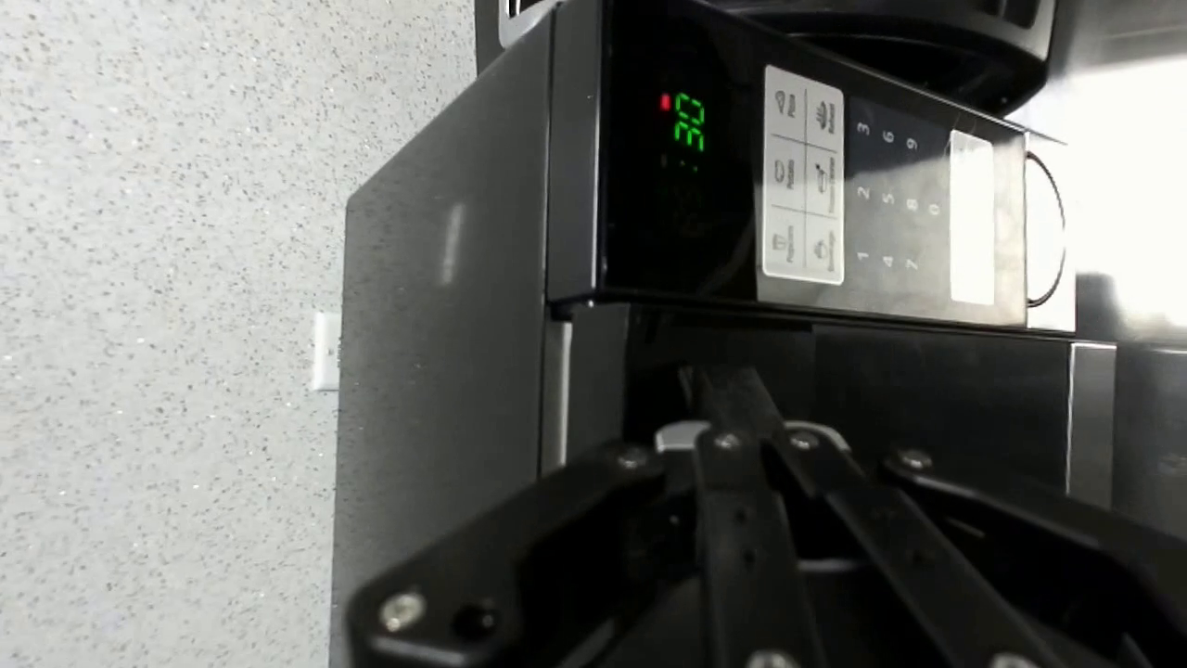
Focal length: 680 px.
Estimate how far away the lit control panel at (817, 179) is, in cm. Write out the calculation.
Physical size ≈ 8.7 cm
Edge pixels: (805, 309), (830, 53)
Size in the image = √((830 - 805)² + (309 - 53)²) = 257 px
Depth = focal length × physical size / size in the image = 680 × 8.7 / 257 = 23.0 cm
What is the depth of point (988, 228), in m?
0.271
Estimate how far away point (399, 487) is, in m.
0.319
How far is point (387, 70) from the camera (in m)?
0.658
